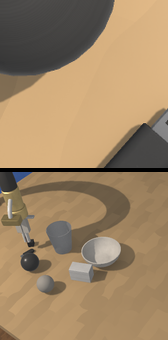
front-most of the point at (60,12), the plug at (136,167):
point at (60,12)
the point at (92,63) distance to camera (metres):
0.18
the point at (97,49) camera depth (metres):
0.18
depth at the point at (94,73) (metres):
0.18
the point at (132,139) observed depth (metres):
0.17
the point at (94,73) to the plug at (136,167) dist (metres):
0.04
